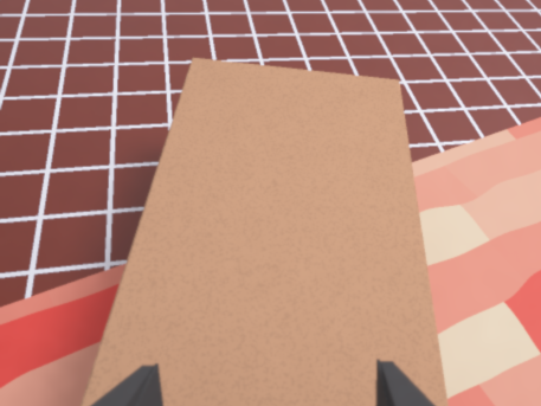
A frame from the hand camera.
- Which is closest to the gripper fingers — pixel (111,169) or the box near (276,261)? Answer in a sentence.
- Among pixel (111,169) and the box, the end effector's fingertips are closer to the box.
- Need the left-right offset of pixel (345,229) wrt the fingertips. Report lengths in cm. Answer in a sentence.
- The sideways correction needed to align the end effector with pixel (345,229) is 2.3 centimetres to the right.
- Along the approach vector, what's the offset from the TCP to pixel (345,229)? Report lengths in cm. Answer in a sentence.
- Ignoring sideways offset, pixel (345,229) is ahead of the fingertips along the gripper's pointing direction by 8.4 centimetres.
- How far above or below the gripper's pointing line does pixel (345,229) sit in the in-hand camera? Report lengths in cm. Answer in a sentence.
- In the eye-in-hand camera, the up/down gap between the gripper's aim and pixel (345,229) is 1.1 centimetres up.
